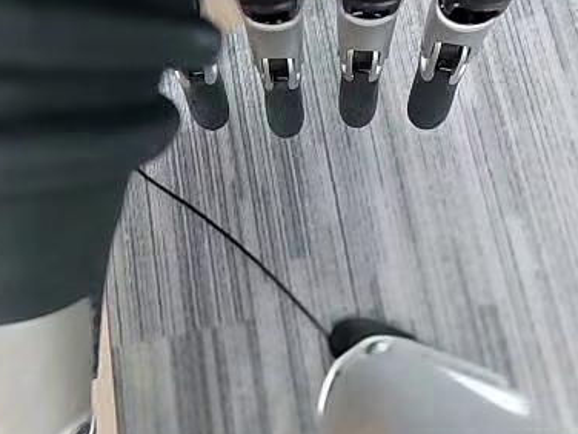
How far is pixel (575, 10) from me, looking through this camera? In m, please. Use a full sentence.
The camera is separated from pixel (575, 10) by 0.617 m.
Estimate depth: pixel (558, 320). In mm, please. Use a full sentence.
Measured from the camera, pixel (558, 320) is 556 mm away.
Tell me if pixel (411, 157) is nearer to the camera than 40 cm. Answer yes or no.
no
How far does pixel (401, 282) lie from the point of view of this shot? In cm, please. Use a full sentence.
From the lens, pixel (401, 282) is about 58.8 cm away.
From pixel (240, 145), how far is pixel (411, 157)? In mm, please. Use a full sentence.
The Euclidean distance from pixel (240, 145) to pixel (411, 157) measures 222 mm.
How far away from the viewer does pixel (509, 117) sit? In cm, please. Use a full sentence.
The camera is separated from pixel (509, 117) by 60.6 cm.
